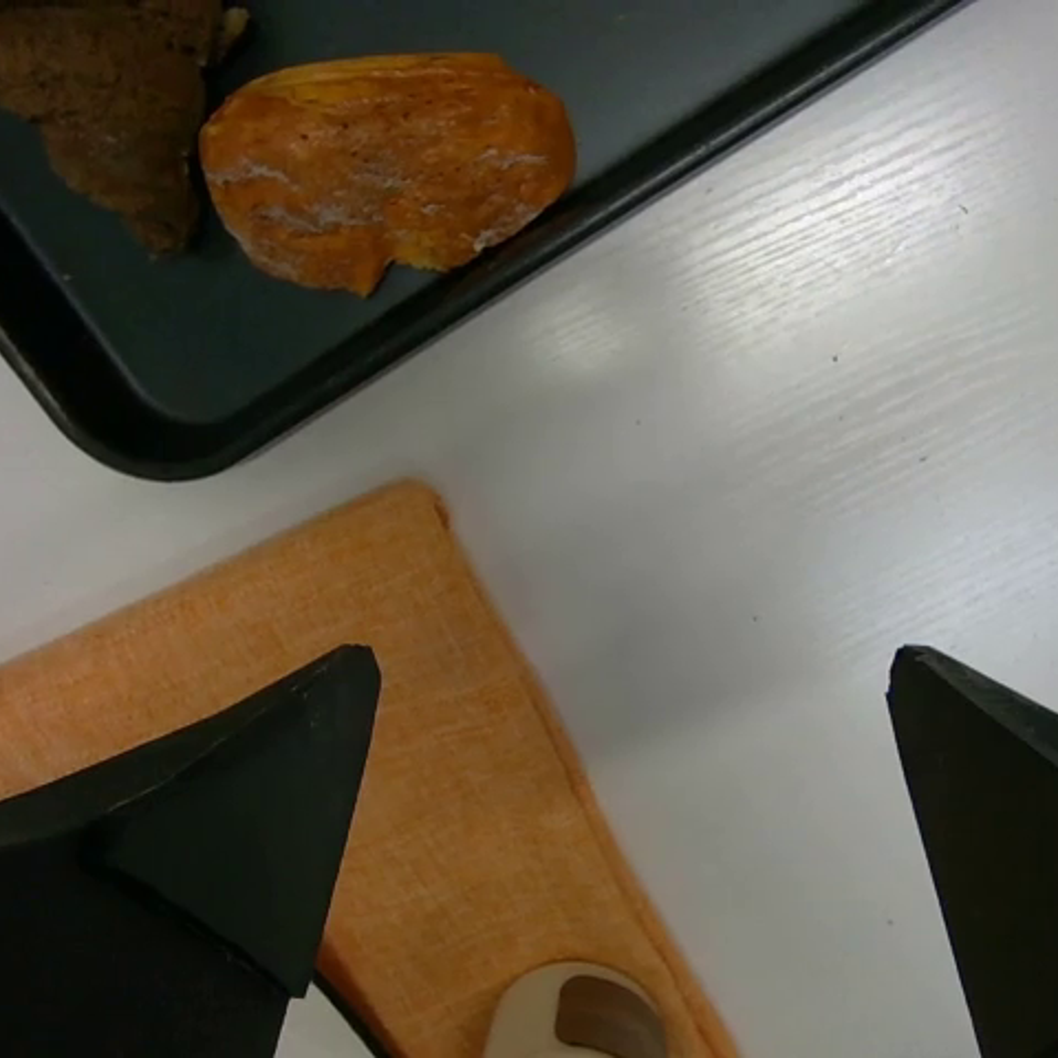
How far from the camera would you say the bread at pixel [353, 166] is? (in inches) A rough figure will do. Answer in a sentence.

The camera sees the bread at pixel [353, 166] at a depth of 9 inches.

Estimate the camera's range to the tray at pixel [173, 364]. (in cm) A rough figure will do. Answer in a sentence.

In camera coordinates, the tray at pixel [173, 364] has a depth of 27 centimeters.

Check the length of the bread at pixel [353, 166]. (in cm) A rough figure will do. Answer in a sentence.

The actual length of the bread at pixel [353, 166] is close to 10 centimeters.

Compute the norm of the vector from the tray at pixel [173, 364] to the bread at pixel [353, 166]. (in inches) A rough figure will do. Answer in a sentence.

The distance of the tray at pixel [173, 364] from the bread at pixel [353, 166] is about 4 inches.

